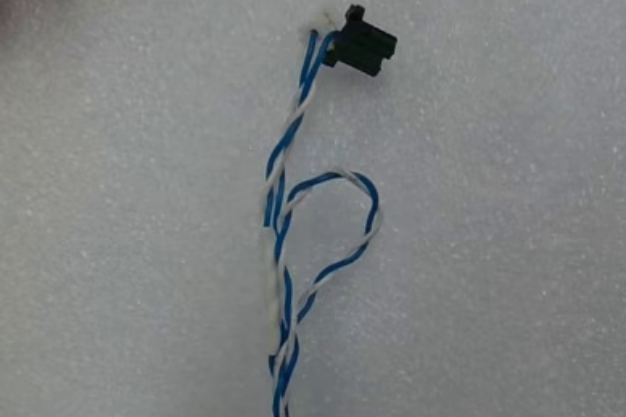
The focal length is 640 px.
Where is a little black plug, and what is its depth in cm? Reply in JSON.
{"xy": [362, 45], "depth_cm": 11.3}
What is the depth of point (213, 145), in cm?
12.2
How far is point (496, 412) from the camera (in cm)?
12.4
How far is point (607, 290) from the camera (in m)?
0.122
